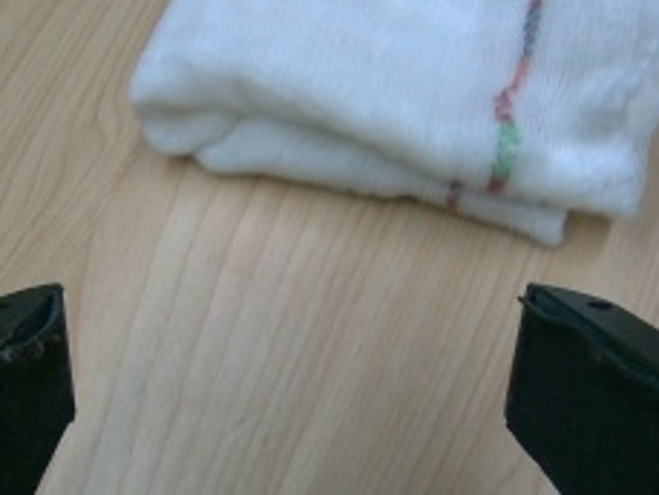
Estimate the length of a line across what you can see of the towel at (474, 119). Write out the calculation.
True size ≈ 13.2 cm
Opposite edges: (139, 119), (657, 119)
Size in pixels = 657 - 139 = 518 px
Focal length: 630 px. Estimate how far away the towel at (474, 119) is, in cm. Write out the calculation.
Depth = focal length * true size / size in pixels = 630 * 13.2 / 518 = 16.1 cm
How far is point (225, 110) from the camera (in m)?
0.171
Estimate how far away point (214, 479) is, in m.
0.152
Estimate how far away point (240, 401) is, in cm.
15.8
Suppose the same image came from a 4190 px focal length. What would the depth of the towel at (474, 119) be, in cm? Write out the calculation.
Depth = focal length * true size / size in pixels = 4190 * 13.2 / 518 = 106.8 cm
